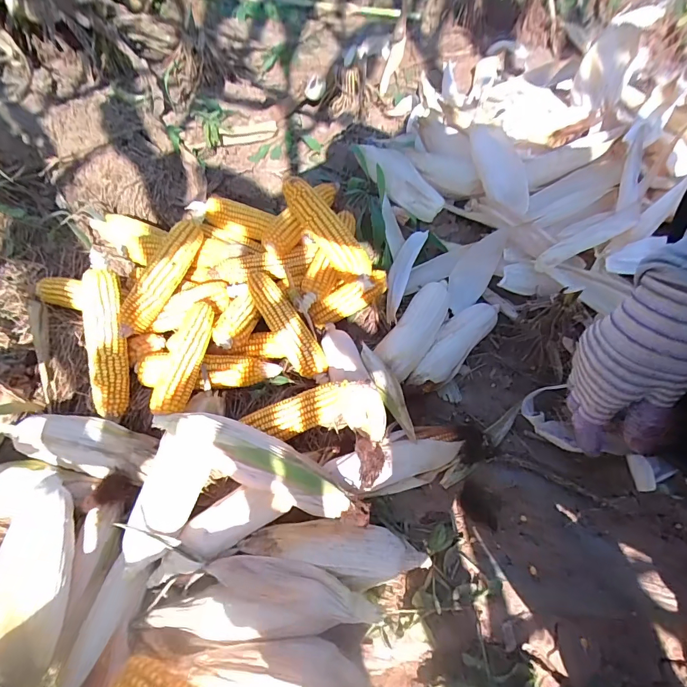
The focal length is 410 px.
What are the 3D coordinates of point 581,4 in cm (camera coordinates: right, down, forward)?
(65.2, -93.1, 111.8)

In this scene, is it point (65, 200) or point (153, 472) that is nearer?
point (153, 472)

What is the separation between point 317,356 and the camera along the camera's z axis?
0.569 meters

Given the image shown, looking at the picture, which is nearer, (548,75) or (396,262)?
(396,262)

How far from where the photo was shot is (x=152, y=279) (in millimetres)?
561

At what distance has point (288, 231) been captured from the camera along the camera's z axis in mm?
601

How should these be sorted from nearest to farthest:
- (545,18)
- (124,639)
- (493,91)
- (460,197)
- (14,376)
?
1. (124,639)
2. (14,376)
3. (460,197)
4. (493,91)
5. (545,18)

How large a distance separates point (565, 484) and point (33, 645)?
0.642m

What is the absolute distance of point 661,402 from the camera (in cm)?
31.7

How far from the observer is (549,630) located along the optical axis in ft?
1.581

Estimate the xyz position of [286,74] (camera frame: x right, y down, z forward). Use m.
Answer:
(-0.143, -0.672, 1.017)

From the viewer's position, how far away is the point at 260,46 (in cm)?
104.5

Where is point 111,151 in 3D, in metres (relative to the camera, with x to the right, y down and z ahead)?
(-0.436, -0.361, 0.766)

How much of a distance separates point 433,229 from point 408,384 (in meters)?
0.259

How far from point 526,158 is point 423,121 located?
180 mm

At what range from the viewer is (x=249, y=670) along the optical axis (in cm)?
41.0

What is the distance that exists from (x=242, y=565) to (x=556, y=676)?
1.240 feet

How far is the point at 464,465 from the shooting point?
0.561 meters

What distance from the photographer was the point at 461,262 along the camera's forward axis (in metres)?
0.641

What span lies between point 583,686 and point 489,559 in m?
0.152

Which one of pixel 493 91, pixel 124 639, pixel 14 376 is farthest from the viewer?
pixel 493 91

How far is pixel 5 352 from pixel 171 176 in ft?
1.288

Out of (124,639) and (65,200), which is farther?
(65,200)
